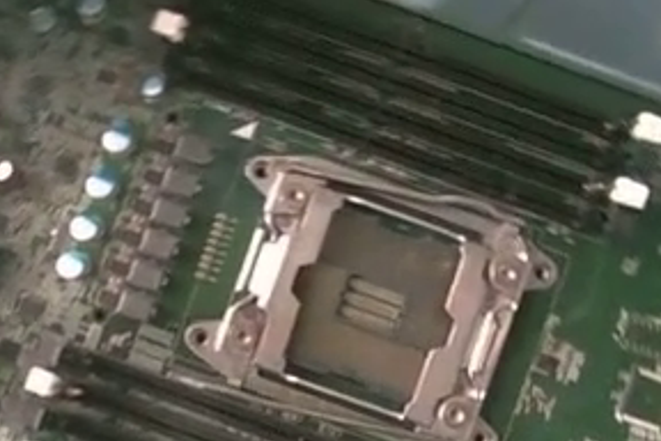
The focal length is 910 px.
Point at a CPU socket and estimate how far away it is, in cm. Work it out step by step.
Pixel: (377, 297)
Endpoints: (248, 257), (504, 346)
Span in the image = √((504 − 248)² + (346 − 257)²) = 271 px
Real span ≈ 8.5 cm
Depth = focal length × real span ÷ span in the image = 910 × 8.5 ÷ 271 = 28.5 cm
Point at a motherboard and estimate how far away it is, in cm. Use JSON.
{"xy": [299, 295], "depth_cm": 28.5}
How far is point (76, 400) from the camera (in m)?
0.28
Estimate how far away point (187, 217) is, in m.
0.28
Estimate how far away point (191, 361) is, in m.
0.29
